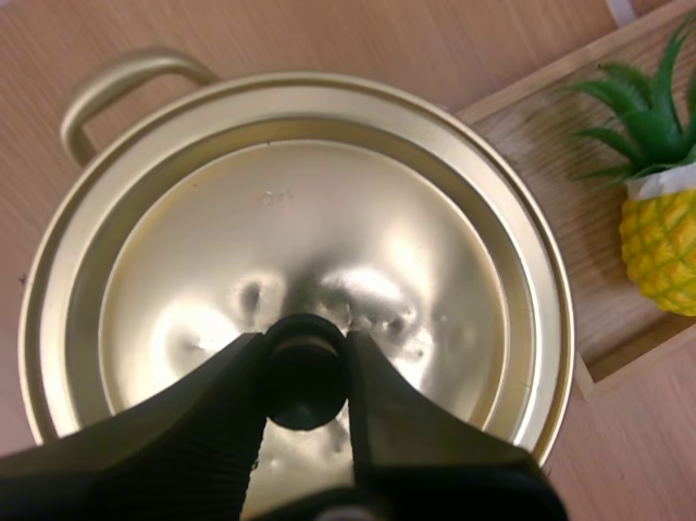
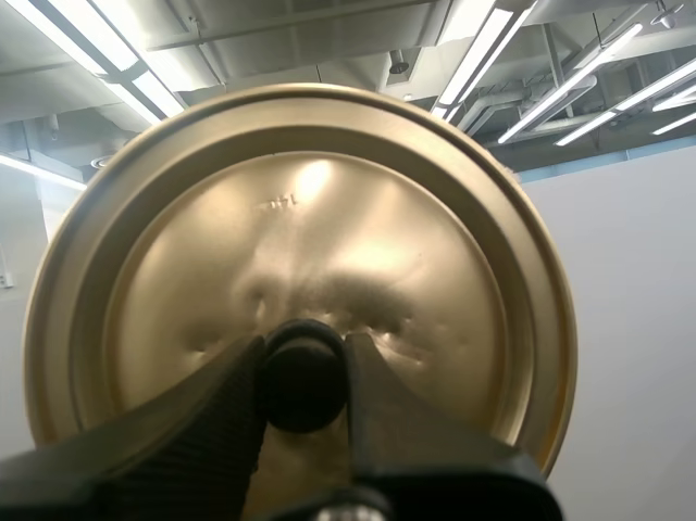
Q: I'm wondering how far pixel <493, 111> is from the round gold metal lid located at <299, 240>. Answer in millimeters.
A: 4639
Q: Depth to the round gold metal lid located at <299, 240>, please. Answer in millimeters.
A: 146
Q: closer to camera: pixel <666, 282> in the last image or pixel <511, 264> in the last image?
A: pixel <511, 264> in the last image
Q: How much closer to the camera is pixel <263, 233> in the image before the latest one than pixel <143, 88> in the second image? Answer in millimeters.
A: 1933
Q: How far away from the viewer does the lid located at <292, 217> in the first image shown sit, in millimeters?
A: 147
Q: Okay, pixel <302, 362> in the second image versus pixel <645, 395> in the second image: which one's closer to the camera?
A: pixel <302, 362> in the second image
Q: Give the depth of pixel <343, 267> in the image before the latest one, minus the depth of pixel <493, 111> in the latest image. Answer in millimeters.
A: -4148
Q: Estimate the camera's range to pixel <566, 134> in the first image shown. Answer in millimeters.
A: 223
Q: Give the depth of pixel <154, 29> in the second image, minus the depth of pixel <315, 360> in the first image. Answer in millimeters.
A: 1771
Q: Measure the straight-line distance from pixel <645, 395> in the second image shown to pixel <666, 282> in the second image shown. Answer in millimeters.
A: 149
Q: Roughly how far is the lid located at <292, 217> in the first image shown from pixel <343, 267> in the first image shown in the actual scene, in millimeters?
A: 25
